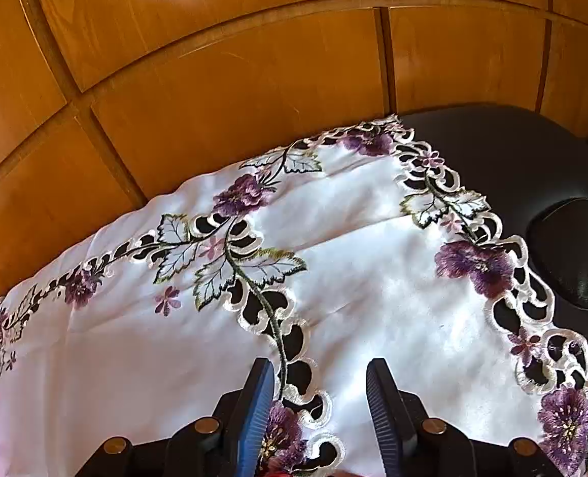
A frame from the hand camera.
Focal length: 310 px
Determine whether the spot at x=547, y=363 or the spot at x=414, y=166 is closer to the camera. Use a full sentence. The spot at x=547, y=363 and the spot at x=414, y=166 differ in depth, and the closer of them is the spot at x=547, y=363.
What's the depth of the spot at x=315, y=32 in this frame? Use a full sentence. The spot at x=315, y=32 has a depth from the camera of 32.7 centimeters.
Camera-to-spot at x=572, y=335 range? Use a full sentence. From the viewpoint of this photo, the spot at x=572, y=335 is 14.1 centimeters away.
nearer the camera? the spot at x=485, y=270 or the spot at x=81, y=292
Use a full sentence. Between the spot at x=485, y=270 and the spot at x=81, y=292, the one more in the foreground is the spot at x=485, y=270.
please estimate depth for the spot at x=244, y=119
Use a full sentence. The depth at the spot at x=244, y=119 is 38.5 centimeters.
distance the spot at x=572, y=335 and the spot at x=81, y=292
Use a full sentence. In the real scene, the spot at x=572, y=335 and the spot at x=81, y=292 are separated by 44.8 centimeters, point to point.
